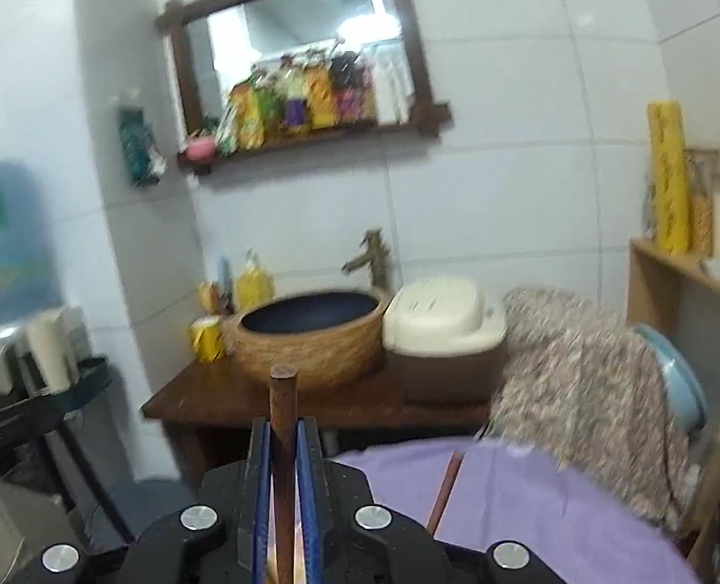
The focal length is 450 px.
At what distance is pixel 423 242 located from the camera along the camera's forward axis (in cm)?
121.5

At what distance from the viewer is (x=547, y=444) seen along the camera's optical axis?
2.477ft

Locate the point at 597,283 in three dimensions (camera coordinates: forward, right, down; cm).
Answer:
(116.7, 69.1, -3.2)

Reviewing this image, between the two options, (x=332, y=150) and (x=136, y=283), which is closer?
(x=136, y=283)

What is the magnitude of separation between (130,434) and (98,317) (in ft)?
1.127

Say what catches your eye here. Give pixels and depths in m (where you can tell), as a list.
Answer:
- round table (574, 546): 0.434 m
- brown wooden chopstick (283, 408)

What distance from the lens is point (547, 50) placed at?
101.1cm

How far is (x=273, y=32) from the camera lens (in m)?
1.109

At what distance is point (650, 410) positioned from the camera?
754mm

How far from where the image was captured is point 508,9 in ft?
3.262

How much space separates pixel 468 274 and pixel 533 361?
422 millimetres

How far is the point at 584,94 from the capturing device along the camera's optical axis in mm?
1028

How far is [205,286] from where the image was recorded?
128.3 centimetres

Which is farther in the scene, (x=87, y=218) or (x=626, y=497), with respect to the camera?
(x=87, y=218)

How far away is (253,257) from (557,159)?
900mm

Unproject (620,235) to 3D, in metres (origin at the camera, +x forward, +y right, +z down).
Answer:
(1.117, 0.750, -0.166)

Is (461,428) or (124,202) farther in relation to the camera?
(124,202)

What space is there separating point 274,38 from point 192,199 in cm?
54.8
